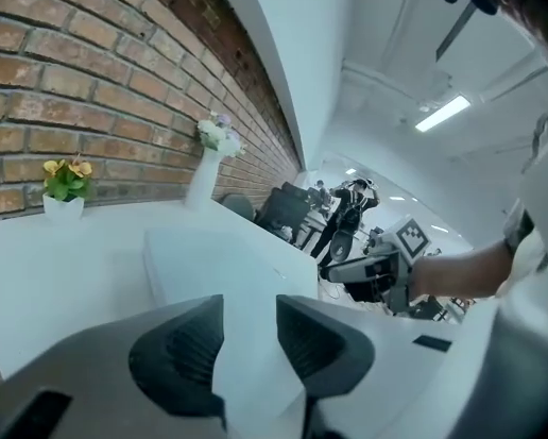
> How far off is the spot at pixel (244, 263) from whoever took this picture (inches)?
13in
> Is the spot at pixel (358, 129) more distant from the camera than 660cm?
no
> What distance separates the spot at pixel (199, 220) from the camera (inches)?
20in
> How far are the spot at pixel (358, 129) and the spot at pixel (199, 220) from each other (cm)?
390cm
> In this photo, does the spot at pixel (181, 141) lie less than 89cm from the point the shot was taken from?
yes
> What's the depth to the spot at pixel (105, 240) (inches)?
9in
